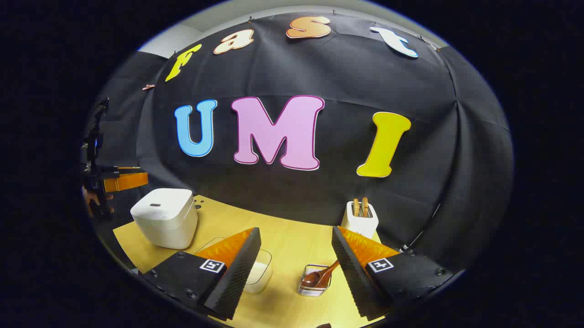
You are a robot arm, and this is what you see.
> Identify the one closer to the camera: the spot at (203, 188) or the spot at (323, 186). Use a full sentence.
The nearer to the camera, of the spot at (203, 188) and the spot at (323, 186), is the spot at (323, 186).
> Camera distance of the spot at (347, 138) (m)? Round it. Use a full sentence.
From the viewpoint of this photo, the spot at (347, 138) is 0.50 metres away.
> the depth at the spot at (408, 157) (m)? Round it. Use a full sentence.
From where the picture was taken, the spot at (408, 157) is about 0.47 metres away.
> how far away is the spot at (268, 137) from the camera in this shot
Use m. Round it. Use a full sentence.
From the look of it, the spot at (268, 137) is 0.54 metres from the camera.
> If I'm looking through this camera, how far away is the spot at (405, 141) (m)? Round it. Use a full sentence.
Relative to the camera, the spot at (405, 141) sits at a depth of 0.45 metres.
